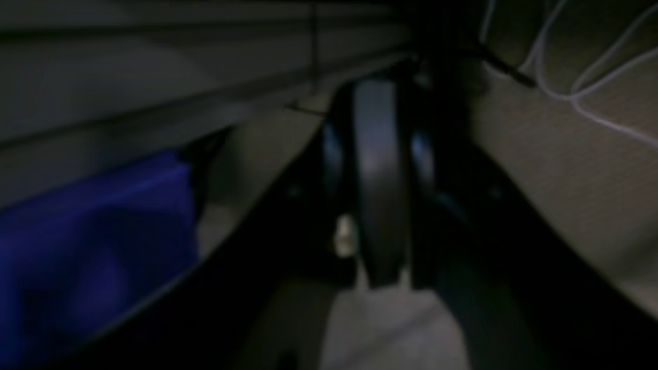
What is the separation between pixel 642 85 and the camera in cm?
26.0

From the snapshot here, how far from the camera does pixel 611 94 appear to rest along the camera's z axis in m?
0.27

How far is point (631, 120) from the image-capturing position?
27.0 cm

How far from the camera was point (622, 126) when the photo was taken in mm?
273

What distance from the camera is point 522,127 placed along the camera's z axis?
11.65 inches

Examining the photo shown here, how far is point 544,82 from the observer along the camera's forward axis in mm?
281
